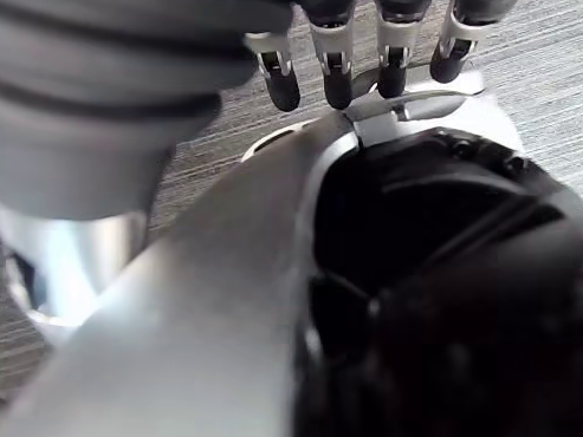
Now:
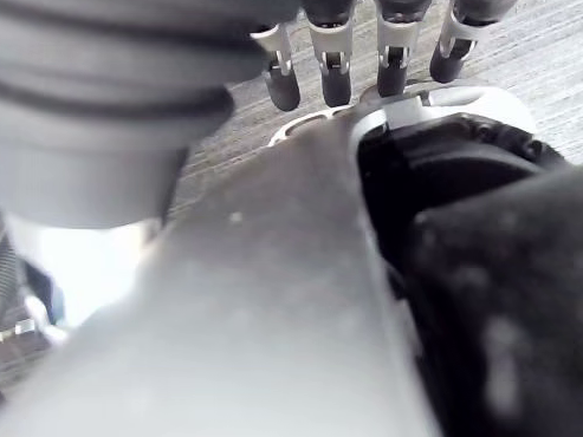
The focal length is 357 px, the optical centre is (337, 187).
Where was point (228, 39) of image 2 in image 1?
on the gripper
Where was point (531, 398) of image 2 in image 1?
on the gripper
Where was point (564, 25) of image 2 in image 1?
[554, 31]
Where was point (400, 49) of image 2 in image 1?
on the gripper
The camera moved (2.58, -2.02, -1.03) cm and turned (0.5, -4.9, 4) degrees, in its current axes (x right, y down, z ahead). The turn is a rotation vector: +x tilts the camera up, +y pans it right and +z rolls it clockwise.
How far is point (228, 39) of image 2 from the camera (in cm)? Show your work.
In image 1: it moves with the camera, so can't triangulate
Depth ≈ 4.6 cm
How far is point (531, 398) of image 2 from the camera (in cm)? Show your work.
In image 1: it moves with the camera, so can't triangulate
Depth ≈ 3.6 cm
